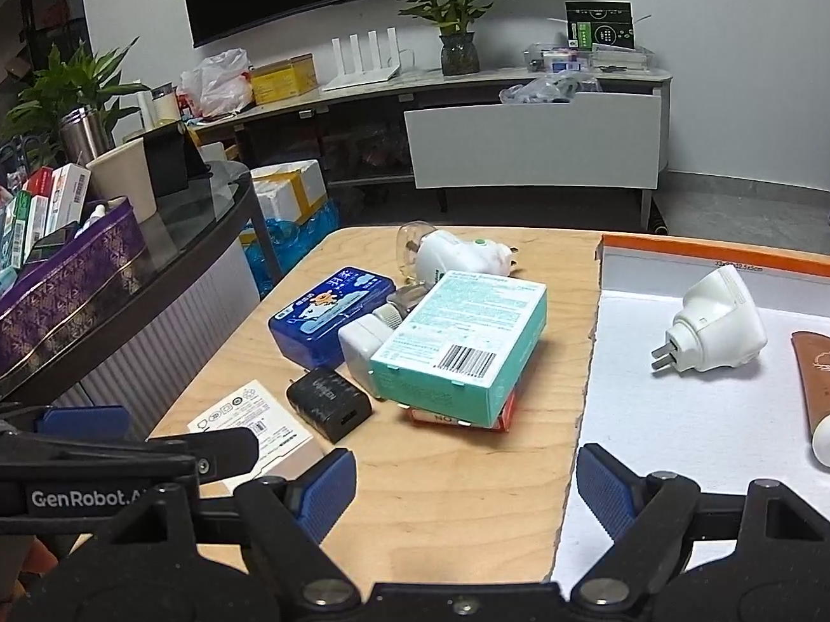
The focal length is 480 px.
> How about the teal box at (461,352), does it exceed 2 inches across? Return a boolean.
True
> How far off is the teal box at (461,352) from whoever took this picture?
Around 25 centimeters.
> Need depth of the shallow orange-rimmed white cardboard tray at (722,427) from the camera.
About 25 centimeters from the camera.
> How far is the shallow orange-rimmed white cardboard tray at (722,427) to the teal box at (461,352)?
Estimated: 16 centimeters.
